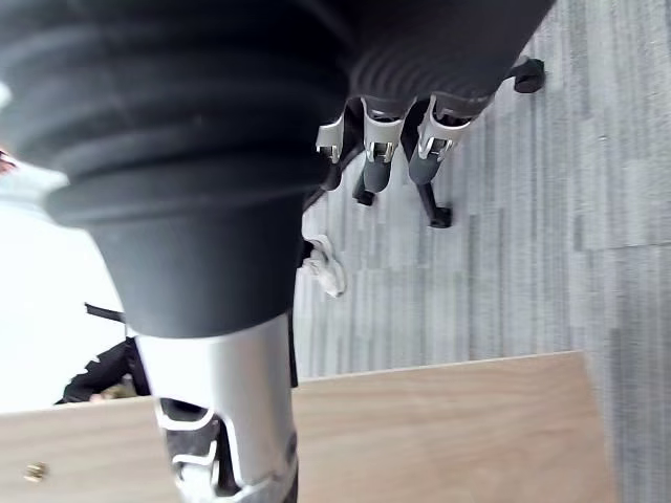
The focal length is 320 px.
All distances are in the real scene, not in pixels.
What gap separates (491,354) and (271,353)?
81.3 centimetres

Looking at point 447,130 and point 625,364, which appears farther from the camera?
point 625,364

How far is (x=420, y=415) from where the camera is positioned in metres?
0.314

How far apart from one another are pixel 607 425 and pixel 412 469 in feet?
1.601

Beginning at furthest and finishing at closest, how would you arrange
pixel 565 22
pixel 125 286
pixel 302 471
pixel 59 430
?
1. pixel 565 22
2. pixel 302 471
3. pixel 59 430
4. pixel 125 286

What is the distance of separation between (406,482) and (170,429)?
0.293 m

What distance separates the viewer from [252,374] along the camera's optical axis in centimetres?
6.6

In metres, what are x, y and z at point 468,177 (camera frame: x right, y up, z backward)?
(0.369, 0.228, -0.827)

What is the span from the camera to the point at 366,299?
1.116 metres

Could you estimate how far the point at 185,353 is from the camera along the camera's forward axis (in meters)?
0.064

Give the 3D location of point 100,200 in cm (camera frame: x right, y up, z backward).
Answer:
(-3.9, 1.1, -5.4)

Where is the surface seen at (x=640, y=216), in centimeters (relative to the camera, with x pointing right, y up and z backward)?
(53.2, 8.2, -52.8)

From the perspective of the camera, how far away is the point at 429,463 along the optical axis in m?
0.302

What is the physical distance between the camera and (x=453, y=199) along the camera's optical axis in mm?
860

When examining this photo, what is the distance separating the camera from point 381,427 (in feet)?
0.956

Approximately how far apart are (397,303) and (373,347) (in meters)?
0.186

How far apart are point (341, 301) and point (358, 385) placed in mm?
951

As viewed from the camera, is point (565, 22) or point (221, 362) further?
point (565, 22)

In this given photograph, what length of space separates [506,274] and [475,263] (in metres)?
0.082

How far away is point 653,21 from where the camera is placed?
525mm

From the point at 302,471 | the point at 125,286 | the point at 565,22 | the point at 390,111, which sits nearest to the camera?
the point at 125,286

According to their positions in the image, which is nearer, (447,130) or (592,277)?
(447,130)

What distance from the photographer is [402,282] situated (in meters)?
0.986
